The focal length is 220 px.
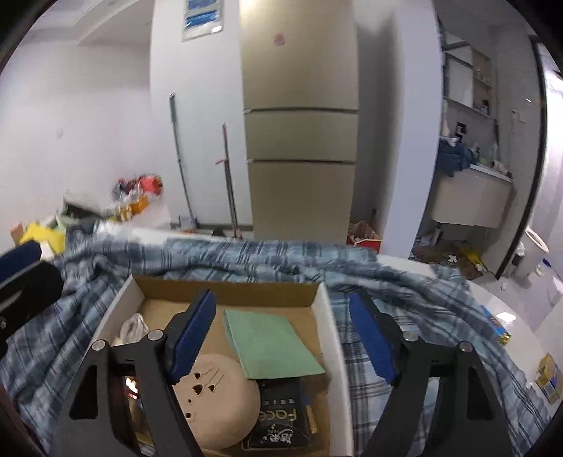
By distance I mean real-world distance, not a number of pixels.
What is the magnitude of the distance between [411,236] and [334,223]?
543mm

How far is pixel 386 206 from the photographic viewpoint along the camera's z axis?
116.2 cm

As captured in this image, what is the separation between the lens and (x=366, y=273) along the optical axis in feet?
0.864

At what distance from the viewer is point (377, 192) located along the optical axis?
4.249 ft

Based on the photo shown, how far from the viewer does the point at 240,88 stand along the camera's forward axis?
1.209 metres

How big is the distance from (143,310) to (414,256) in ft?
5.631

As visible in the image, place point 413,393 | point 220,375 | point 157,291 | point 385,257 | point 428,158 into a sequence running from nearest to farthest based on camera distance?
1. point 413,393
2. point 220,375
3. point 157,291
4. point 385,257
5. point 428,158

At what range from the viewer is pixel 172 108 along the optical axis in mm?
1293

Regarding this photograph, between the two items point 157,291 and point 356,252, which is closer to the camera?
point 157,291

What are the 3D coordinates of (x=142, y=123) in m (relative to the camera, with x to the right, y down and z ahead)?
(-2.004, -1.609, 2.360)

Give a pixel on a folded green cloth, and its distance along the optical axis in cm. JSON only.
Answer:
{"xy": [271, 345], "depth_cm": 17.1}

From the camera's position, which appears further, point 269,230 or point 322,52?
point 269,230

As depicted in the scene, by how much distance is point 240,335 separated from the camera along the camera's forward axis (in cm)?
17.1

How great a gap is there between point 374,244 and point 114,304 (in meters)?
1.288

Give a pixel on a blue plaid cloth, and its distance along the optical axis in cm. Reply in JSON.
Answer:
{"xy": [405, 292], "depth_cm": 22.1}

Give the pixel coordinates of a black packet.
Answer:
(278,425)

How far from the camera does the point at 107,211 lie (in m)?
2.084

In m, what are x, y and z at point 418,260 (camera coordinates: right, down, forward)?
(1.047, 0.197, 1.400)

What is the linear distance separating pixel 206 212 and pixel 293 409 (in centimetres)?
178.4

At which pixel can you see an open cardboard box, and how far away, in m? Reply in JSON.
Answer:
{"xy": [327, 316], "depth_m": 0.194}

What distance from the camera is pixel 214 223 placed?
180.5 centimetres
